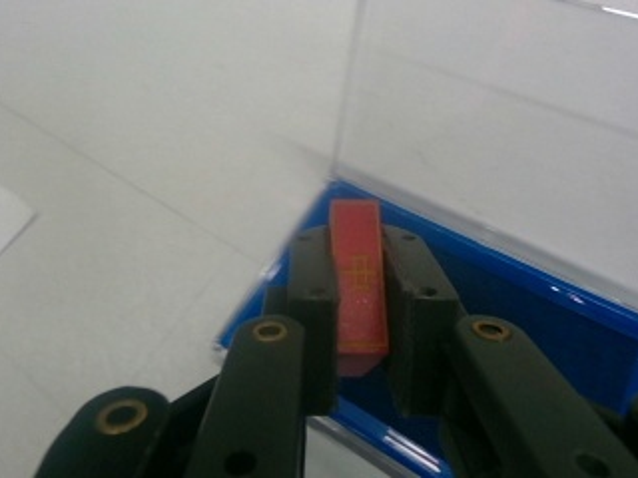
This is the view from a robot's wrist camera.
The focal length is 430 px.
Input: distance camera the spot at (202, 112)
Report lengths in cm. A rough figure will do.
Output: 23 centimetres
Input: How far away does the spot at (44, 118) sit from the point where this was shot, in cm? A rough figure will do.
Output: 24 centimetres
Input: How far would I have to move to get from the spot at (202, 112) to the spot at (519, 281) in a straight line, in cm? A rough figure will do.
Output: 18 centimetres
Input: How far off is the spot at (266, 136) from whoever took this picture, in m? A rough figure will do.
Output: 0.22 metres
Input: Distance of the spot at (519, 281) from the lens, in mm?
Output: 158 millimetres
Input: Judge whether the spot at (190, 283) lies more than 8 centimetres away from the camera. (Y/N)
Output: Y
